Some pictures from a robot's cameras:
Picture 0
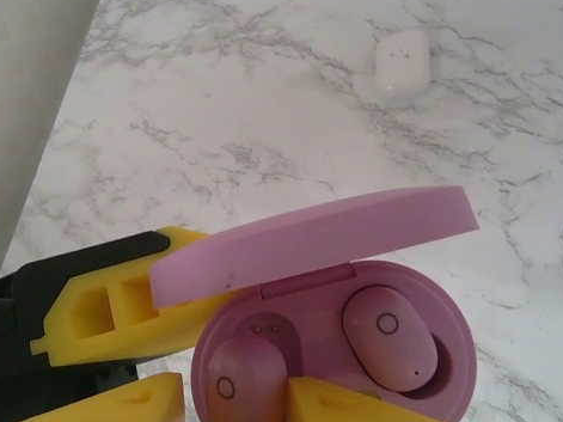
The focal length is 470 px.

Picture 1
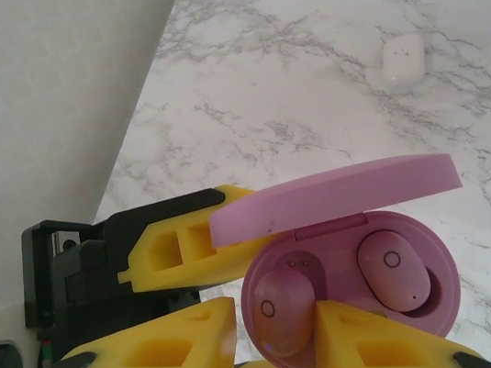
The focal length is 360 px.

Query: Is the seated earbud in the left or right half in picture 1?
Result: right
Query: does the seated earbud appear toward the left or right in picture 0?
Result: right
